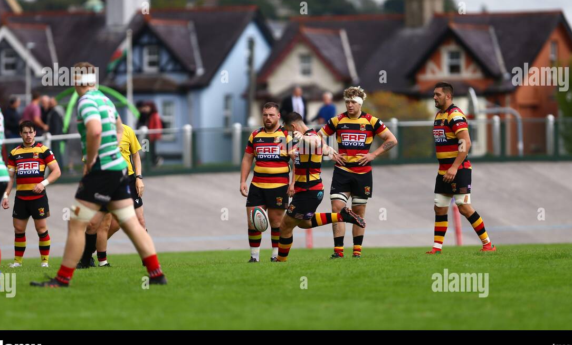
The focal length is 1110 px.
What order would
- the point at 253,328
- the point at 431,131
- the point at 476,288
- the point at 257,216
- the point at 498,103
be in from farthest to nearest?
the point at 498,103 → the point at 431,131 → the point at 257,216 → the point at 476,288 → the point at 253,328

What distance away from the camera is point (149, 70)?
5264cm

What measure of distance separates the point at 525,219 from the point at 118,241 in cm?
1061

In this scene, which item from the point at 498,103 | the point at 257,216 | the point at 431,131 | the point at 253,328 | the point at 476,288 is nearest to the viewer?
the point at 253,328

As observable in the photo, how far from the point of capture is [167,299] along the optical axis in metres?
10.1

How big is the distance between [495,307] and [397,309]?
850 millimetres

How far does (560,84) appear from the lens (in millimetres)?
44597

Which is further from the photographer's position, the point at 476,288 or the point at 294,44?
the point at 294,44

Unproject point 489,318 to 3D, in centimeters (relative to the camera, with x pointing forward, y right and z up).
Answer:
(902, 166, -118)

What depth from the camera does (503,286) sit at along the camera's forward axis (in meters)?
10.7

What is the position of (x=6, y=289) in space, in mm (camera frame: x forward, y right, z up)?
(10853, -2714, -1138)

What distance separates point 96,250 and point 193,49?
3913 centimetres

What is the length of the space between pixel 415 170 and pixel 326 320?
2325 centimetres

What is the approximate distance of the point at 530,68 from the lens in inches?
1868

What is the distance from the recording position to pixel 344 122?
13.9 m

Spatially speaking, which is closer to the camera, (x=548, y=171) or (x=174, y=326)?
(x=174, y=326)

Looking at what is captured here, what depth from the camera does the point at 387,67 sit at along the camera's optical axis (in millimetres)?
52200

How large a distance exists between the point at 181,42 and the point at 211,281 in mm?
41964

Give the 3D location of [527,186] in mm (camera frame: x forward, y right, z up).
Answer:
(31018, 6755, -384)

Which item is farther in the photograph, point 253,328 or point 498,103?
point 498,103

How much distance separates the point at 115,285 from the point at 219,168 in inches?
779

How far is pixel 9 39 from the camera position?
53.2m

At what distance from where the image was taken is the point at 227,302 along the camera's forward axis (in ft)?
32.6
